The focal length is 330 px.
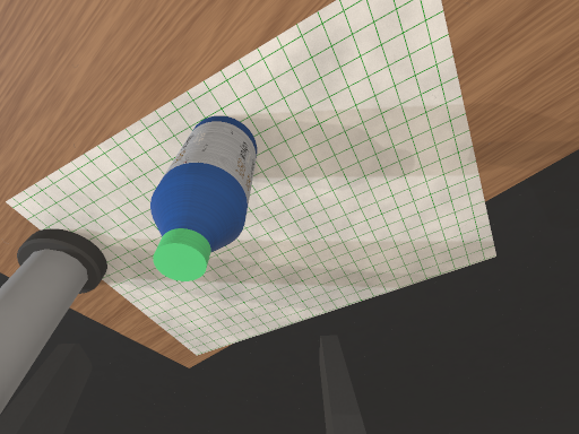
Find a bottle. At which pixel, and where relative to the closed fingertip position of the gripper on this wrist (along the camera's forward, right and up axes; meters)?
(204, 197), offset (0.081, -0.021, 0.061)

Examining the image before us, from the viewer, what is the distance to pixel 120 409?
6.600 feet

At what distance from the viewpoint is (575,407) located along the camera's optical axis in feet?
6.608

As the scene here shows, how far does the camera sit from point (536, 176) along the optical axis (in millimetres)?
1067

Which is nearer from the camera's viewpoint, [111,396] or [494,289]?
[494,289]

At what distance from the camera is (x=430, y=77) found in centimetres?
27.6

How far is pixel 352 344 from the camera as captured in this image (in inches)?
63.54

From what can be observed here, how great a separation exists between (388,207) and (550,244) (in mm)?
1252

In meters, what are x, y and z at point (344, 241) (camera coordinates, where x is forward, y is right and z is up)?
(0.381, 0.064, -0.028)

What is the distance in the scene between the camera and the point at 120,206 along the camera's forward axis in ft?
1.152

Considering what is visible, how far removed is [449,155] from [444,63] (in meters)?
0.086

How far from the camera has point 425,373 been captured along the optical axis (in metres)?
1.777

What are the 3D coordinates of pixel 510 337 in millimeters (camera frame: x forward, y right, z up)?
(1585, 1068, -582)

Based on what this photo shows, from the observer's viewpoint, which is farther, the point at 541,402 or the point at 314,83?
the point at 541,402

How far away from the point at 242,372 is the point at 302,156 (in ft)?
5.645

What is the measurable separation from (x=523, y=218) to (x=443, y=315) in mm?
561

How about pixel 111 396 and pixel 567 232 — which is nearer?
pixel 567 232

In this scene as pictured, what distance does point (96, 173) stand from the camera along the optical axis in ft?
1.076
